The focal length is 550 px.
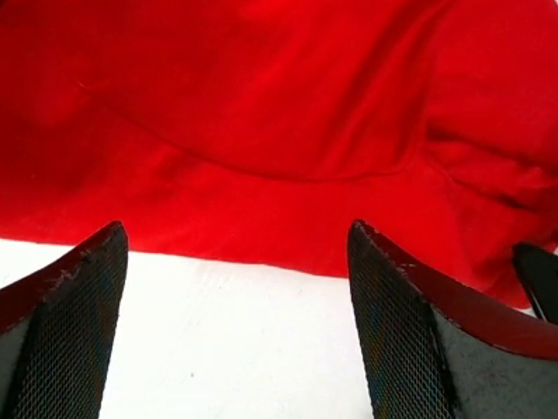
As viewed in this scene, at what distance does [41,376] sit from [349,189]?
211mm

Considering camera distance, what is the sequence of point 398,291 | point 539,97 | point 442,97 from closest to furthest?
point 398,291
point 442,97
point 539,97

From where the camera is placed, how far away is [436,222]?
1.136ft

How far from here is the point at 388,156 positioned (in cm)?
28.4

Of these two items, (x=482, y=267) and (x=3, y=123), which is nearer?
(x=3, y=123)

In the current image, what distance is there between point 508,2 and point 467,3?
39mm

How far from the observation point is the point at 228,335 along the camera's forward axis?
29.4 cm

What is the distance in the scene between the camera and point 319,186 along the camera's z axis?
0.26 meters

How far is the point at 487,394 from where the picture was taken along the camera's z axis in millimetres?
70

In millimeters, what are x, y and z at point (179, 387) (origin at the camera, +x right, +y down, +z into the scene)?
(-52, 90, 288)

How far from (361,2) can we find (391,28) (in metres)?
0.03

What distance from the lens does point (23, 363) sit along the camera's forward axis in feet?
0.26

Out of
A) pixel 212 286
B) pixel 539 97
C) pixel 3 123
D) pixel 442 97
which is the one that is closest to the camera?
pixel 3 123

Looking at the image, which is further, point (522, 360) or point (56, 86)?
point (56, 86)

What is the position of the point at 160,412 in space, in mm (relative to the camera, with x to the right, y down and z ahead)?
(-61, 104, 288)

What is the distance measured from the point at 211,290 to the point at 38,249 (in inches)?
3.76

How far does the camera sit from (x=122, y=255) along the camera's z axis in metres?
0.14

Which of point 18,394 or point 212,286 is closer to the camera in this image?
point 18,394

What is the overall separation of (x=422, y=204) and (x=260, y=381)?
0.14 meters

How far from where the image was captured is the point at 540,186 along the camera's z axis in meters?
0.43

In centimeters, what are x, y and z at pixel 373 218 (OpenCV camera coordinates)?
(5.1, 0.4, 30.8)

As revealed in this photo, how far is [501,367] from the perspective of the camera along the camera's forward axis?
0.07m
